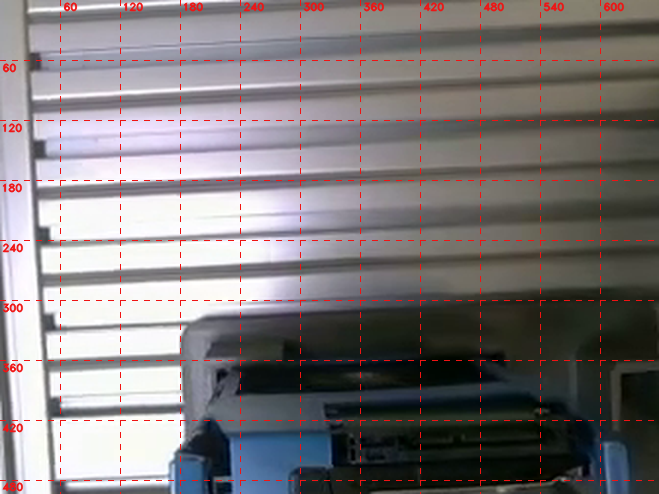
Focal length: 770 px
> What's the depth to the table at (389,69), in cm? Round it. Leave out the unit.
35
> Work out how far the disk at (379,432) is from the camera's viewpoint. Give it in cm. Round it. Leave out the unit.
21
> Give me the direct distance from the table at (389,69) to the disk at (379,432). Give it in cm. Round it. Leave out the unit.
20
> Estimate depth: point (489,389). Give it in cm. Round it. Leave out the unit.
24
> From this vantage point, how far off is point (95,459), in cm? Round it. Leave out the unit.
35
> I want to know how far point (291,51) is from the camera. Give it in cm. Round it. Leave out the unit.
35
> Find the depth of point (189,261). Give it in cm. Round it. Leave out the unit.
35
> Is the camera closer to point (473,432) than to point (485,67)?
Yes.
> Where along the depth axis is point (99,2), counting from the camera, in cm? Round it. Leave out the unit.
35
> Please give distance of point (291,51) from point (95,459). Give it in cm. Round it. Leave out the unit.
21
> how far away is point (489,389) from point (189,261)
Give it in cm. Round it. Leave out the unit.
16
